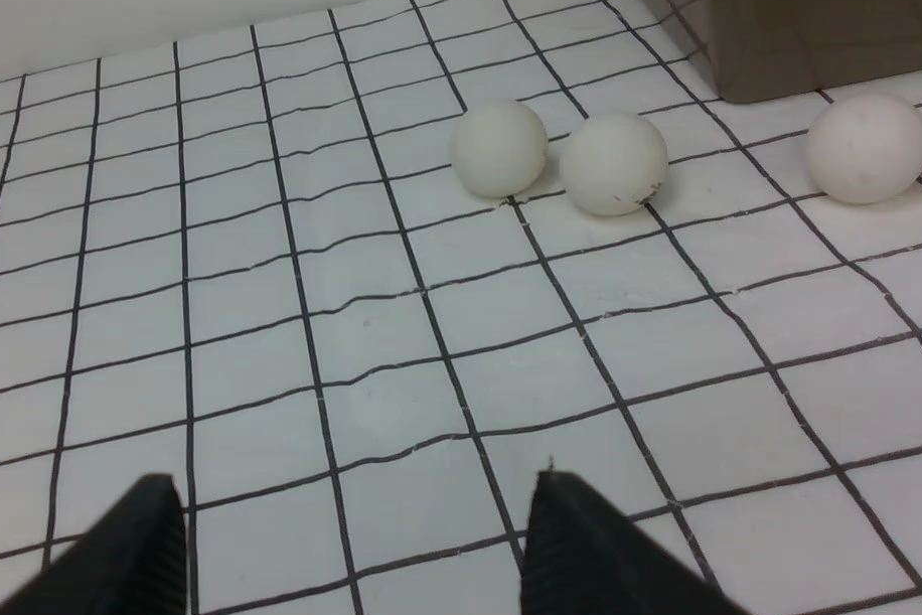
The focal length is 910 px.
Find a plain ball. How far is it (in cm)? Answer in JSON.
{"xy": [498, 136], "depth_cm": 37.3}
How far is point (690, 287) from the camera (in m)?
0.332
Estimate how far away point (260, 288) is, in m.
0.376
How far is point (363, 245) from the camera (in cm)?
38.5
